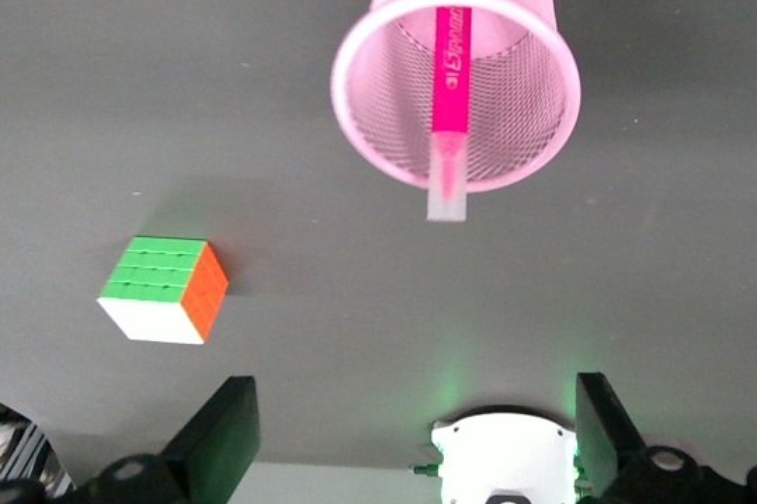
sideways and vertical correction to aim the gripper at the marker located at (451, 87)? Right by 9 millimeters and up by 103 millimeters
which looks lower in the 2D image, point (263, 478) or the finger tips Point (263, 478)
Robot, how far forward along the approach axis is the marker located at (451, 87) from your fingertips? Approx. 61 millimeters
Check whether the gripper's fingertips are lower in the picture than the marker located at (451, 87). Yes
